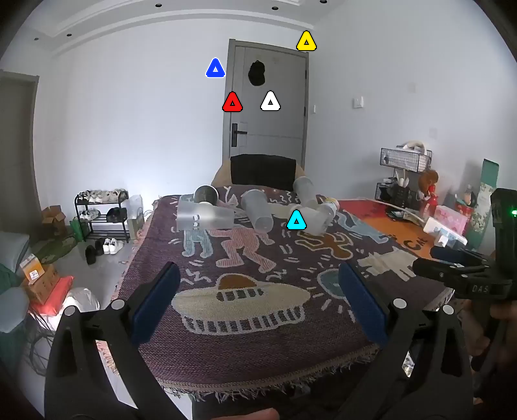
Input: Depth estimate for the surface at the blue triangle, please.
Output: 1.58 m
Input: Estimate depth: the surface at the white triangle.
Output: 1.83 m
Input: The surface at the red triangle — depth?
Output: 1.75 m
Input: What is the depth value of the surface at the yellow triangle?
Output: 1.65 m
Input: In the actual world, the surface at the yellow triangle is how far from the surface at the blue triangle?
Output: 1.13 m
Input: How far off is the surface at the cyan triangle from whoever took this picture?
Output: 0.54 m
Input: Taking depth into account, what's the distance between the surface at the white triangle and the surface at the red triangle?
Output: 0.39 m
